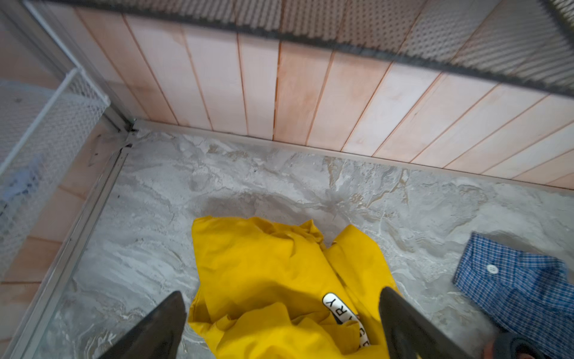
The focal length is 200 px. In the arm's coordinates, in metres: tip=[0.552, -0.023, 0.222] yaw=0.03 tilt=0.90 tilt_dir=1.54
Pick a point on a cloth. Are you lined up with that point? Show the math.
Cloth: at (282, 287)
Where the gripper would land if lowered straight down: (270, 290)
Offset right in the picture ≈ 0.013 m
Offset up in the picture ≈ 0.003 m
Picture right, in the arm's axes = (cos(yaw), sin(yaw)) = (cos(0.03), sin(0.03)) = (1.000, 0.030)
Picture up, in the arm's axes = (-sin(yaw), cos(yaw)) = (-0.030, 1.000)
Move = offset right * picture right + offset up * picture up = 0.013 * (1.000, 0.030) + 0.003 * (-0.030, 1.000) = (0.013, 0.003) m
Goal = tip + move = (0.552, -0.023) + (0.013, 0.003) = (0.565, -0.020) m
Length of the move = sqrt(0.013^2 + 0.003^2) = 0.013 m
Lined up (within 0.02 m)? 0.013 < 0.02, so yes
